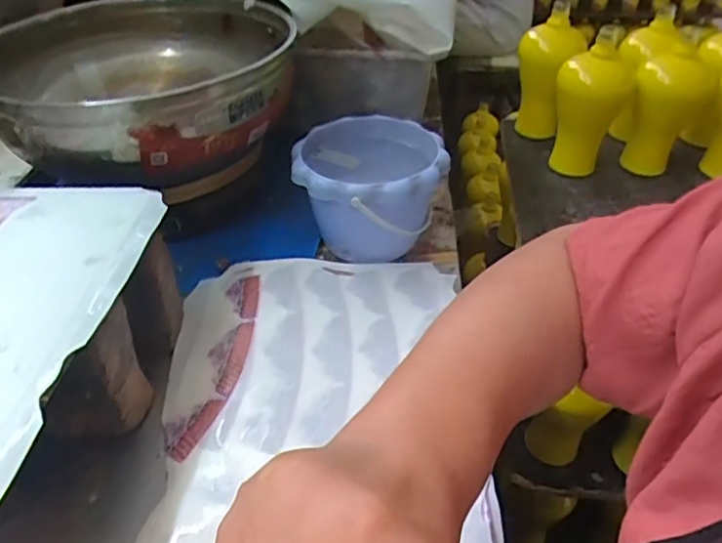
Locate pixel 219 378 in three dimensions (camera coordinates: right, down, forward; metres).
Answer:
(-0.126, 0.095, 0.528)

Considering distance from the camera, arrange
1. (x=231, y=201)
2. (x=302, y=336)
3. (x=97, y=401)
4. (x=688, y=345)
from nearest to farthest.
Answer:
1. (x=688, y=345)
2. (x=97, y=401)
3. (x=302, y=336)
4. (x=231, y=201)

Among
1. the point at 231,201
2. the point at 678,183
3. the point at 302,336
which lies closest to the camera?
the point at 302,336

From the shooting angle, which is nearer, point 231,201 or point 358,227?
point 358,227

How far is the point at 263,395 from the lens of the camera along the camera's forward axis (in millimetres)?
511

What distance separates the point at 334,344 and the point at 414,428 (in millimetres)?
315

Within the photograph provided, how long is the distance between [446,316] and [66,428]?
338 mm

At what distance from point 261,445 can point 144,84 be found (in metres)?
0.477

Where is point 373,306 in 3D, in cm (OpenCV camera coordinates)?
(1.2, 3.5, 59.9)

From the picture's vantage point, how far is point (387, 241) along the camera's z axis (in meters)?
0.614

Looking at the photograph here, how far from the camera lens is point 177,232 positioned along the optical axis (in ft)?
2.199

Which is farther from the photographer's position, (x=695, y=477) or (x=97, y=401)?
(x=97, y=401)

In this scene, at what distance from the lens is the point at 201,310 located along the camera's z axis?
58.5cm

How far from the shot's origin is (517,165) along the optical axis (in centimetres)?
92.3

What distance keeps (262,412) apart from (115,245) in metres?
0.178

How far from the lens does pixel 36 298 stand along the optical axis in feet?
1.364

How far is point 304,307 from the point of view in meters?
0.580

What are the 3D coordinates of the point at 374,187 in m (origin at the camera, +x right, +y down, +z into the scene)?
(0.012, -0.077, 0.552)

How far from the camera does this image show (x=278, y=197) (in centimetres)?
72.5

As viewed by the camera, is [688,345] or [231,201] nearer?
[688,345]

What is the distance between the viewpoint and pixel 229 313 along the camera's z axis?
0.579m

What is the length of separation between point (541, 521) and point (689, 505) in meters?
0.665

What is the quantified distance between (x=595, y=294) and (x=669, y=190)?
81.9cm
